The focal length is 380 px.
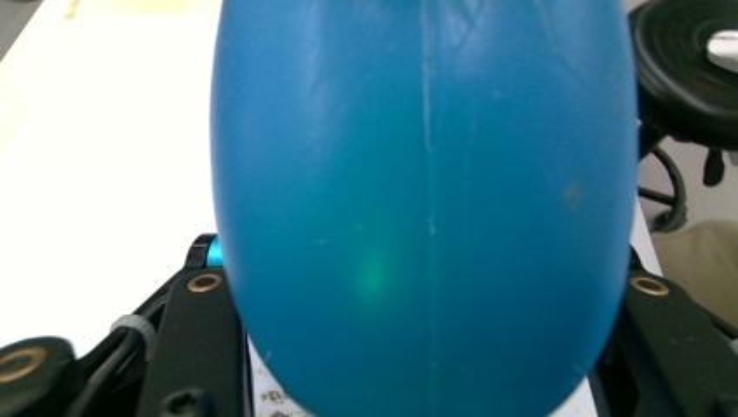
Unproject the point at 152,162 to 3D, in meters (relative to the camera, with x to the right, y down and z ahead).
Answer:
(-0.177, -0.038, 0.306)

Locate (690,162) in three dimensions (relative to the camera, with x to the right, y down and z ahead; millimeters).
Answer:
(826, -119, 964)

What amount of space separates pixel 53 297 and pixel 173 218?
0.09 meters

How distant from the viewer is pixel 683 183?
2.831 feet

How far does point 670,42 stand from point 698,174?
1.817 ft

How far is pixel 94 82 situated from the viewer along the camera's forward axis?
1.154ft

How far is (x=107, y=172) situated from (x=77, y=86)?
4.56 inches

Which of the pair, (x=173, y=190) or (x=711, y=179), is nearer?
(x=173, y=190)

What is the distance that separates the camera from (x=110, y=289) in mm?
257

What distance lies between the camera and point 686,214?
85.7 centimetres

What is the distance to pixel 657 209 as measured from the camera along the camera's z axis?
33.90 inches

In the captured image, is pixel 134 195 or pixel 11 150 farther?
pixel 11 150

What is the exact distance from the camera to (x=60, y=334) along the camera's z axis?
0.24 metres

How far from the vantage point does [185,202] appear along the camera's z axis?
0.29 meters

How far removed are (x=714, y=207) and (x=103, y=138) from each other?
47.56 inches

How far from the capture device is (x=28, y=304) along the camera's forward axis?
0.833 feet

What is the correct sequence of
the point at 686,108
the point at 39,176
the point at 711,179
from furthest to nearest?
the point at 711,179, the point at 686,108, the point at 39,176
